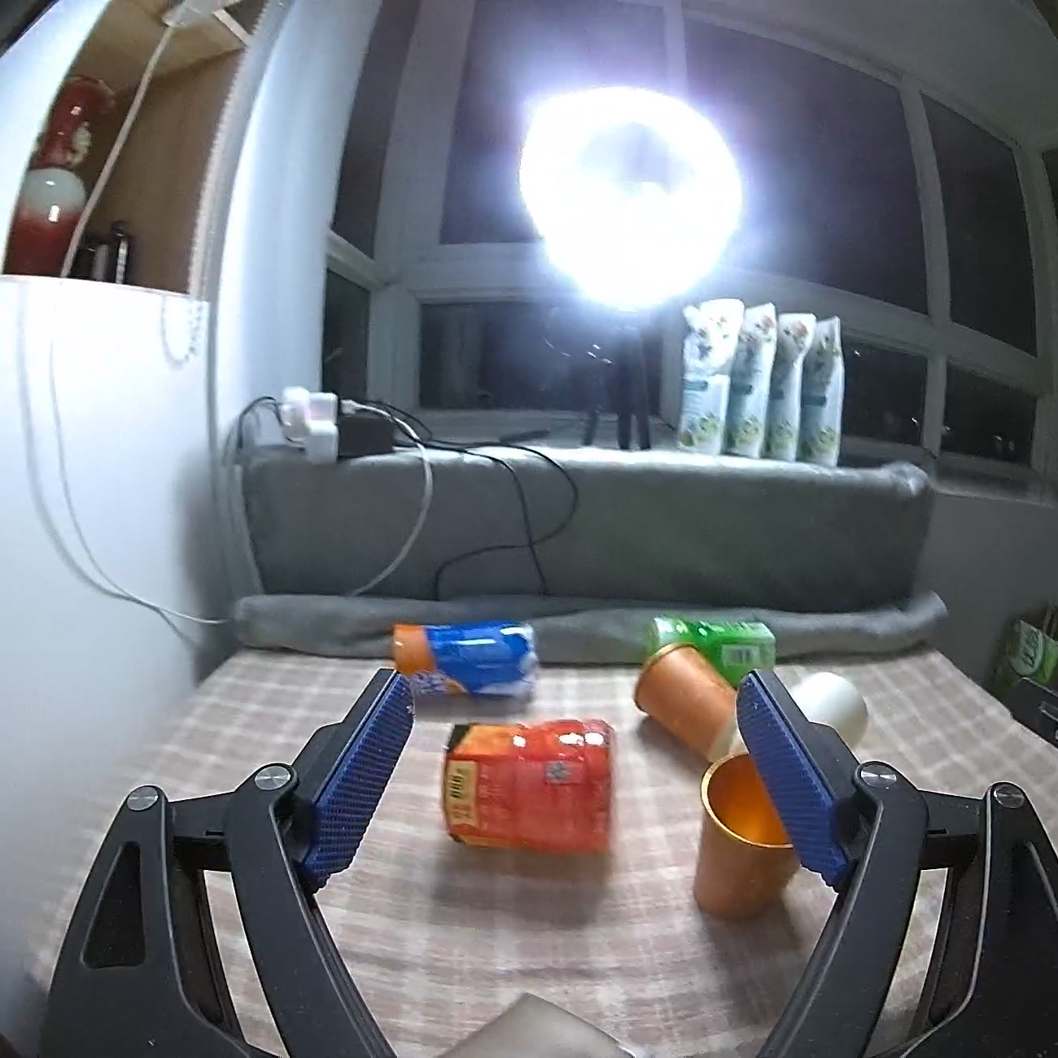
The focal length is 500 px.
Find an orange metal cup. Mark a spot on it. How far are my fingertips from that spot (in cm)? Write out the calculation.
Where the fingertips would meet: at (575, 671), depth ~ 13.1 cm
Orange metal cup: at (682, 692), depth ~ 36.1 cm
Ahead = object depth - fingertip depth = 36.1 - 13.1 = 23.0 cm
Right of the fingertips ~ 8.0 cm
Down from the fingertips ~ 7.9 cm
Distance = sqrt(ahead**2 + right**2 + down**2) = sqrt(23.0**2 + 8.0**2 + 7.9**2) = 25.6 cm
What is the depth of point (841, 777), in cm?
7.2
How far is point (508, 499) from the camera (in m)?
0.498
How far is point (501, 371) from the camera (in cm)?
124.1
